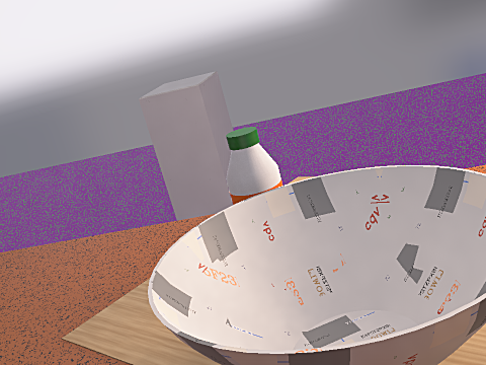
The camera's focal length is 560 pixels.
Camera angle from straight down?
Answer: 73 degrees
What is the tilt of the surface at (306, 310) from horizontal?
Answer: 44 degrees
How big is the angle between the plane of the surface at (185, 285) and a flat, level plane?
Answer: 57 degrees
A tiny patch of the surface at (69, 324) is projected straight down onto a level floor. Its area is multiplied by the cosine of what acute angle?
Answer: 1 degree
